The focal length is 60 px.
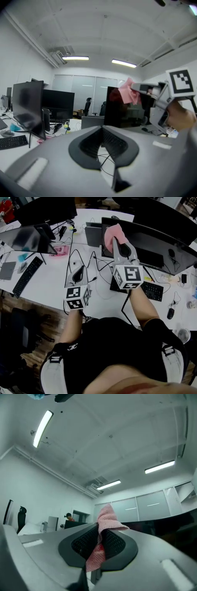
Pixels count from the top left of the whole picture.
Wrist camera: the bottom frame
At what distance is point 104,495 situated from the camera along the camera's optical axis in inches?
144.16

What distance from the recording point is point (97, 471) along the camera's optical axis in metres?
3.093

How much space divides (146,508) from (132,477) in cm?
162.8

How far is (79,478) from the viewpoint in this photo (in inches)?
138.13

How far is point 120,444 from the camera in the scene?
1.861m

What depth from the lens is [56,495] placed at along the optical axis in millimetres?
2556

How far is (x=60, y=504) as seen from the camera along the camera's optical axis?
256.7cm

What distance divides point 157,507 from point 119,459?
2.435 m

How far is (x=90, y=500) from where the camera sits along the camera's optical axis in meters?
4.030

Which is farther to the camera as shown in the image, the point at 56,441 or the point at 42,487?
the point at 42,487

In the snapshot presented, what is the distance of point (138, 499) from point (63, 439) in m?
3.635

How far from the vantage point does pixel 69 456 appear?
6.359ft

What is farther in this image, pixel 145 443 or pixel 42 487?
pixel 42 487

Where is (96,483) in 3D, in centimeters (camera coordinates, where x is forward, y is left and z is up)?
(382.6, 11.8, 55.3)

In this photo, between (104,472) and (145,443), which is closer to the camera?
(145,443)

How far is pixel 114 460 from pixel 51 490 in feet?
9.847

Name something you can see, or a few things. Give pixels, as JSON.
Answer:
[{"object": "cloth", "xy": [108, 518]}, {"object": "monitor", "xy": [189, 523]}]

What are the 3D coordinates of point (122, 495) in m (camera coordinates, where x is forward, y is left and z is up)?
(2.936, -1.150, -0.153)
